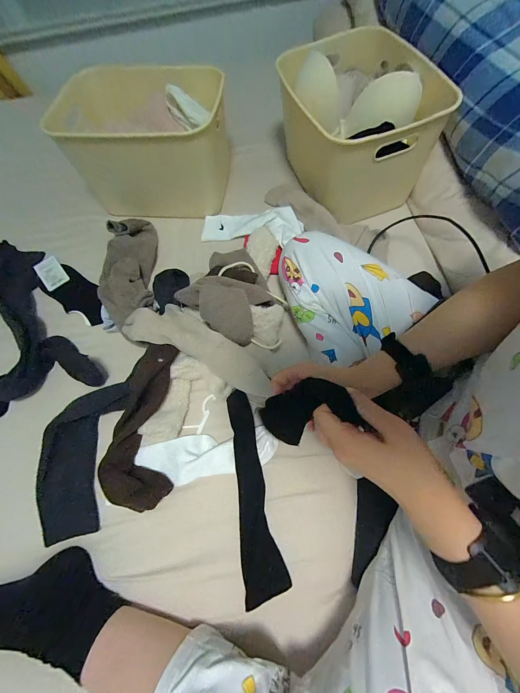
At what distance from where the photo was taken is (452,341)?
1.116 ft

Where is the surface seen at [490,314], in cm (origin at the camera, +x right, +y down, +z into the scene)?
(27.0, -3.8, 31.7)

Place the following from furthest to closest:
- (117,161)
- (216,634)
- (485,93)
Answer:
(117,161), (485,93), (216,634)

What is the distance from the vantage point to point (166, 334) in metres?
0.47

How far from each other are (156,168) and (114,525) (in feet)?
2.25

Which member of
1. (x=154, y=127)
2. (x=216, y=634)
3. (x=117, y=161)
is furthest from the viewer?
(x=154, y=127)

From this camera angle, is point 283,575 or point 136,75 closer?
point 283,575

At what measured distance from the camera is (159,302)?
1.835 feet

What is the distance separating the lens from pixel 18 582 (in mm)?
417

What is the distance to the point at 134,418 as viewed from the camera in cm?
45.9

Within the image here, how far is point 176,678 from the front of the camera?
31.1cm

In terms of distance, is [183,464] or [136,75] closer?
[183,464]

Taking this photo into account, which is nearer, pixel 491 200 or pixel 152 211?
pixel 491 200

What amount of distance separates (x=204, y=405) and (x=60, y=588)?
345 mm

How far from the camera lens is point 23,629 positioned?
0.38m

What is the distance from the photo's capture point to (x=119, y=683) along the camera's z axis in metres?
0.33

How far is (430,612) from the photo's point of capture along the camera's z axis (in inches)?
11.89

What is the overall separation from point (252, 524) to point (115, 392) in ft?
1.04

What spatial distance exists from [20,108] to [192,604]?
1504 mm

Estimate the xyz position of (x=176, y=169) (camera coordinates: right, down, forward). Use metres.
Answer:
(-0.181, -0.382, 0.581)

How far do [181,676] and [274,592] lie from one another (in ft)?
0.44

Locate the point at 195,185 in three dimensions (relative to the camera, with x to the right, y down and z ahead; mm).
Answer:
(-154, -383, 640)

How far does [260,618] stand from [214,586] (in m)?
0.07
